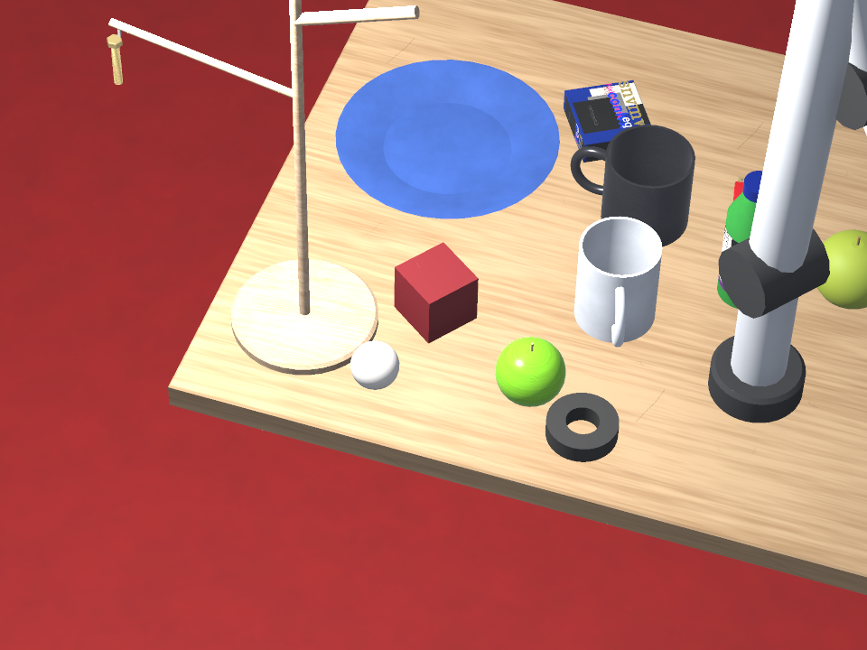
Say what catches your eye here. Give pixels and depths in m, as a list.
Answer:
- block (435,292): 2.686 m
- ball (375,365): 2.648 m

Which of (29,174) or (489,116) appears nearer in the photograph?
(489,116)

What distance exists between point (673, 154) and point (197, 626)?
96.1 cm

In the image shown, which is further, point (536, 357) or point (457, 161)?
point (457, 161)

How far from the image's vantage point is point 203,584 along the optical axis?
345.9 centimetres

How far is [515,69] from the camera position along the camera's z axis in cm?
297.1

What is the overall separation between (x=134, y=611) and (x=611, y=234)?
3.248 ft

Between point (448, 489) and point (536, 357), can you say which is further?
point (448, 489)

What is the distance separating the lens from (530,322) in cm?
274.0

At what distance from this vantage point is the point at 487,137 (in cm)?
289.9

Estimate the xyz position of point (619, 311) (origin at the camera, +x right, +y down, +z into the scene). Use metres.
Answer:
(0.173, -0.012, 2.649)

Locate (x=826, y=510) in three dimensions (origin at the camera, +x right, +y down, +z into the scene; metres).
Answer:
(0.360, 0.170, 2.595)

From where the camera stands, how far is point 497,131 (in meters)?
2.905

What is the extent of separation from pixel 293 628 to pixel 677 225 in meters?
0.877

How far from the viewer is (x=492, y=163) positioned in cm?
287.4

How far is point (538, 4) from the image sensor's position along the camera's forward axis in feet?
9.967

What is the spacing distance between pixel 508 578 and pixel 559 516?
115 mm

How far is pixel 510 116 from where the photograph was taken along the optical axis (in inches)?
114.68
